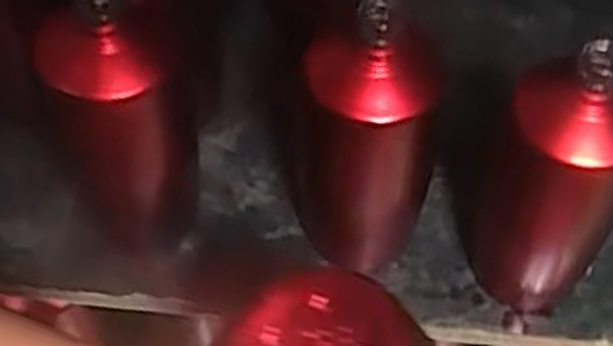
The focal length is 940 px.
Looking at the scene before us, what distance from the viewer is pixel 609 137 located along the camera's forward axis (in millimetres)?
489

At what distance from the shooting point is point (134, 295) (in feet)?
2.07

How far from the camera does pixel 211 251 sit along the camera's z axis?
647 millimetres

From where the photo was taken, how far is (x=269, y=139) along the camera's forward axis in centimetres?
70.9

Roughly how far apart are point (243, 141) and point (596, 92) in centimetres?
29.5

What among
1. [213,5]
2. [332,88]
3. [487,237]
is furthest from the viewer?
[213,5]

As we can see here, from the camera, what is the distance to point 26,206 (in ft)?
2.20

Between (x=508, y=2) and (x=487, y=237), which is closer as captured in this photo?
(x=487, y=237)

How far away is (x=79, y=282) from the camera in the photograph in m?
0.64

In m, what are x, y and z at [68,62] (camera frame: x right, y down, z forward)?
(-0.124, -0.057, 0.512)

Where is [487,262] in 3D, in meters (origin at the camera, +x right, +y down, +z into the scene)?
(0.122, 0.060, 0.627)

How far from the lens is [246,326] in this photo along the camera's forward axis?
0.35m

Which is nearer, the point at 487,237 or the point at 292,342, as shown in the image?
the point at 292,342

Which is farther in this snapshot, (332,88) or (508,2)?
(508,2)

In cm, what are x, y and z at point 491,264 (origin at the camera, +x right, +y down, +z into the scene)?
(12.4, 6.1, 62.1)

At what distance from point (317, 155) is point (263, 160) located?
40mm

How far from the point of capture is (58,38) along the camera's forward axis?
51.0 centimetres

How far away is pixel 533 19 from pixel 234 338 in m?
0.52

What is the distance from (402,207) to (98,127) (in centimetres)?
22.8

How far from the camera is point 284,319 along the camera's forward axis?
0.35 metres

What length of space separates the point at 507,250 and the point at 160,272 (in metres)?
0.23

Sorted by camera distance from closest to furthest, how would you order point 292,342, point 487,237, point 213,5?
point 292,342 < point 487,237 < point 213,5

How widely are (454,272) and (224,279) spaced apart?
0.15 meters
